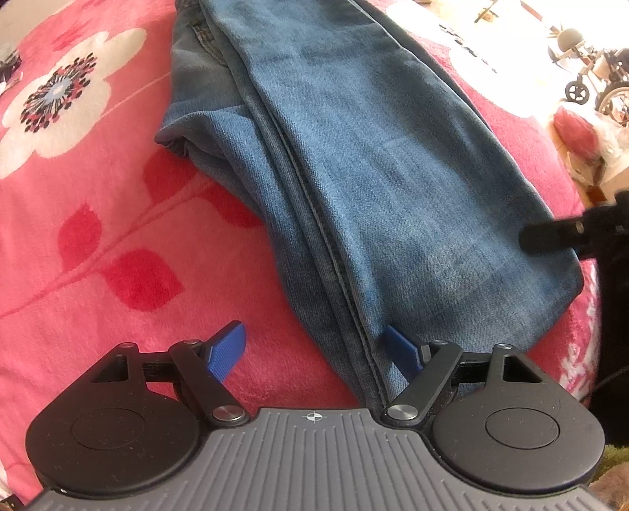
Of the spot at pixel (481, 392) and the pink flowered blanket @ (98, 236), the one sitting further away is the pink flowered blanket @ (98, 236).
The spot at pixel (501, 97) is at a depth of 21.9 centimeters.
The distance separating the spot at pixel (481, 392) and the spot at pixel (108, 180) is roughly 23.8 centimeters.
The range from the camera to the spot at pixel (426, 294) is 14.4 centimeters.
